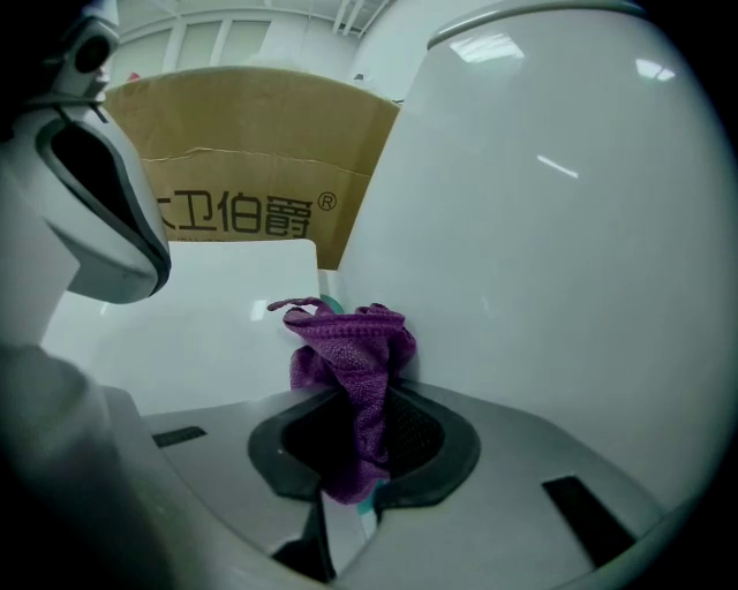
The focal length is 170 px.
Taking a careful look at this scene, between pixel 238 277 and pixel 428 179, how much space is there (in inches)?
8.54

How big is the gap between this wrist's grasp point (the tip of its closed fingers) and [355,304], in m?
0.087

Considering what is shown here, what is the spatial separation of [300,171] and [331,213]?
95 mm

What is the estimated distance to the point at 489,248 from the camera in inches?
2.42

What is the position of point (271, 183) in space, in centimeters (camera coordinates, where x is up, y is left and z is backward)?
(17.6, 15.7, -24.0)

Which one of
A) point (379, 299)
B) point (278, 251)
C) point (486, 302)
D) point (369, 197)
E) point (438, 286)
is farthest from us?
point (278, 251)

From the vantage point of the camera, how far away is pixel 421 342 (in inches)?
3.71

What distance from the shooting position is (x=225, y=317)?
6.17 inches

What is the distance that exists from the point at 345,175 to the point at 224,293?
25.7 centimetres

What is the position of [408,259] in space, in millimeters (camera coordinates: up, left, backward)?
(20, -28, -111)

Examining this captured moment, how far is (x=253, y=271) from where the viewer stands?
18.7 cm

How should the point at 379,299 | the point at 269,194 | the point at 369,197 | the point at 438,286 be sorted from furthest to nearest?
the point at 269,194 > the point at 369,197 > the point at 379,299 > the point at 438,286

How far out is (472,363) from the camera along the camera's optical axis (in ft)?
0.213

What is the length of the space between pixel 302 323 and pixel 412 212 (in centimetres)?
10.0

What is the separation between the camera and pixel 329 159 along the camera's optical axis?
0.239m

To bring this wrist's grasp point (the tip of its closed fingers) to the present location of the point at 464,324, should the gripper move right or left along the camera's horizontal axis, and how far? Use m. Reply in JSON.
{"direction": "right", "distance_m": 0.051}

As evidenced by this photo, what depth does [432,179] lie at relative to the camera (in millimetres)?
92

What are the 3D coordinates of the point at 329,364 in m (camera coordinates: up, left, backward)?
(-0.043, 0.021, -0.094)

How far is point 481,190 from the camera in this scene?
63mm

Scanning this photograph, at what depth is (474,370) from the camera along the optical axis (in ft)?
0.208

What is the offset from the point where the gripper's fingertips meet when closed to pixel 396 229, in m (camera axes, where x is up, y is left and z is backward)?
(0.099, -0.030, -0.021)

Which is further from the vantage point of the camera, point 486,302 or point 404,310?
point 404,310

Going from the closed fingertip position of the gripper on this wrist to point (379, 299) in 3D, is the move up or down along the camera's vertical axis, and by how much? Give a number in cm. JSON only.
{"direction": "up", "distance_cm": 4.6}

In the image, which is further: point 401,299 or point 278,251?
point 278,251

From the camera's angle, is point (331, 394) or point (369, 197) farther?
point (369, 197)

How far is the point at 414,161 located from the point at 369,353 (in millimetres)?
135

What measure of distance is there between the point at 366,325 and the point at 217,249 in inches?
9.09
